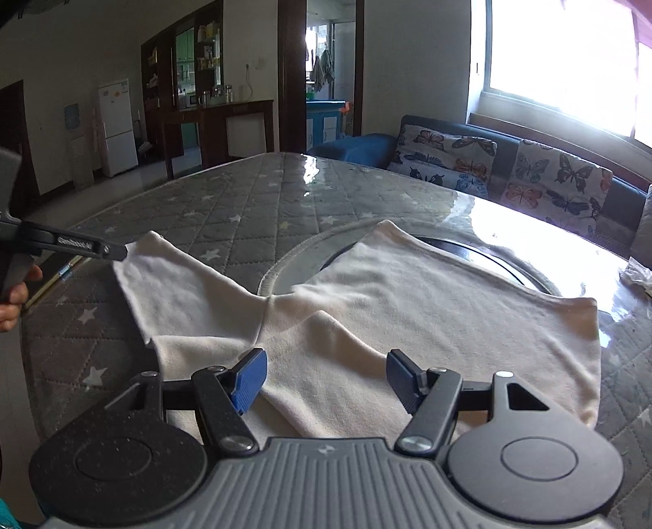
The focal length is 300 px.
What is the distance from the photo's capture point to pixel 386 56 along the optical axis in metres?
1.751

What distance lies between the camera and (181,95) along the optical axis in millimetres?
3691

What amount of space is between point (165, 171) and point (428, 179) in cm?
320.7

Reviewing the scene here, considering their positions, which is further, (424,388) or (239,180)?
(239,180)

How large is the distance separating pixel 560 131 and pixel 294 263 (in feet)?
8.176

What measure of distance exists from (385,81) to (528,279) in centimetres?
205.0

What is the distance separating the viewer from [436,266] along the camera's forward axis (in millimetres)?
311

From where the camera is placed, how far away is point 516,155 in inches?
56.63

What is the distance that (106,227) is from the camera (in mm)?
411

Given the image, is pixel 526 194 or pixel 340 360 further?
pixel 526 194

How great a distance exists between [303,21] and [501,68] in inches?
70.93

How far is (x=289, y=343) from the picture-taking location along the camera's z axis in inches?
7.78

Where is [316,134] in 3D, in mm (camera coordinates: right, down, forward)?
(-113, -1500, 3284)

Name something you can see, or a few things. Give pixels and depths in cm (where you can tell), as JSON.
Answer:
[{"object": "quilted grey table", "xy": [228, 211], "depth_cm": 43.3}, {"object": "cream long-sleeved shirt", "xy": [408, 301], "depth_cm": 26.2}, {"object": "sofa", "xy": [507, 169], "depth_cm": 148.1}, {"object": "round glass turntable", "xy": [490, 252]}]

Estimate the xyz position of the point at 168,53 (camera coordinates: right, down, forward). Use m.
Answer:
(-2.313, -3.169, 3.243)

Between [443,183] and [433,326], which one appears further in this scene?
[443,183]

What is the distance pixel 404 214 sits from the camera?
0.429 m

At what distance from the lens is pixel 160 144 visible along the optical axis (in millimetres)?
3725
